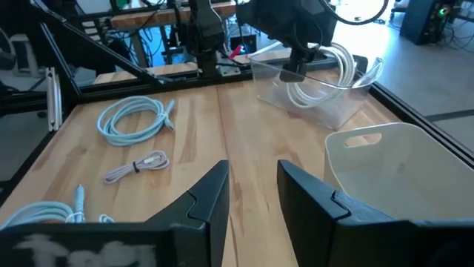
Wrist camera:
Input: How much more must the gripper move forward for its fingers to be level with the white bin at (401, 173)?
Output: 22.1 centimetres
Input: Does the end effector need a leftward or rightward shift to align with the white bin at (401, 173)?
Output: right
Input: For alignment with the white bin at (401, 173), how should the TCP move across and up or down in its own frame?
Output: 23.8 centimetres right, 12.7 centimetres down
